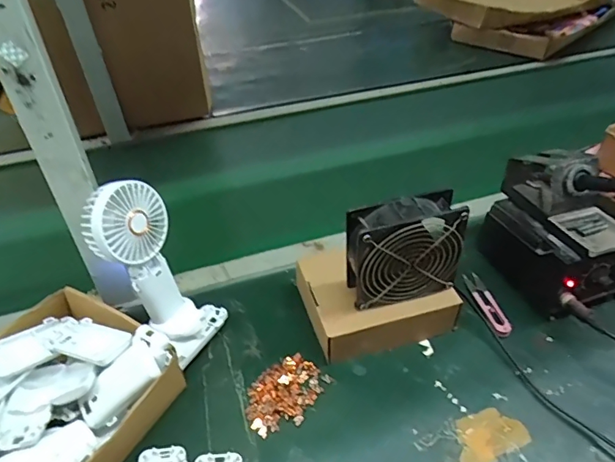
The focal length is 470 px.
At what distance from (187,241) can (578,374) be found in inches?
28.39

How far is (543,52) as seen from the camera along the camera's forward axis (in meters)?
1.222

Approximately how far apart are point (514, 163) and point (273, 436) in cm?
43.6

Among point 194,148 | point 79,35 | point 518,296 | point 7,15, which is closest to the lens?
point 7,15

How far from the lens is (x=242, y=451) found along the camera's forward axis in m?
0.457

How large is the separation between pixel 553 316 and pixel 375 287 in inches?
9.31

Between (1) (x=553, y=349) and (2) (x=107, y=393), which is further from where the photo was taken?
(1) (x=553, y=349)

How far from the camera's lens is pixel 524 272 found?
583mm

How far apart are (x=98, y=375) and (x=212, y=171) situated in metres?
0.617

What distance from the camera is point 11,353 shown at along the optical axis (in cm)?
48.7

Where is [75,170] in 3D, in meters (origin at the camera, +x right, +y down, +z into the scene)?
(-0.234, -0.061, 0.470)

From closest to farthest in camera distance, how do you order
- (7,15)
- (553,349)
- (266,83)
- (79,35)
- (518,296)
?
1. (7,15)
2. (553,349)
3. (518,296)
4. (79,35)
5. (266,83)

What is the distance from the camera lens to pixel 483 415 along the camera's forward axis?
479 millimetres

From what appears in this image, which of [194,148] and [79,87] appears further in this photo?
[194,148]

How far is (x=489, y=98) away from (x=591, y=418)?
2.463 feet

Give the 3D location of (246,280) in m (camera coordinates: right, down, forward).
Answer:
(-0.083, 0.067, 0.631)

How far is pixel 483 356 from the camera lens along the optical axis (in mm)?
532

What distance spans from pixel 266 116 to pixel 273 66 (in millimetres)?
328

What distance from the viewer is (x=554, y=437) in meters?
0.465

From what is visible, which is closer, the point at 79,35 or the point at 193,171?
the point at 79,35

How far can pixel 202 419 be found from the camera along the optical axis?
48.4 cm

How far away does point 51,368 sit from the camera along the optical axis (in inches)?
19.64

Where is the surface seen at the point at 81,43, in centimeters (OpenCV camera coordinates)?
(-39.0, -32.3, 80.2)
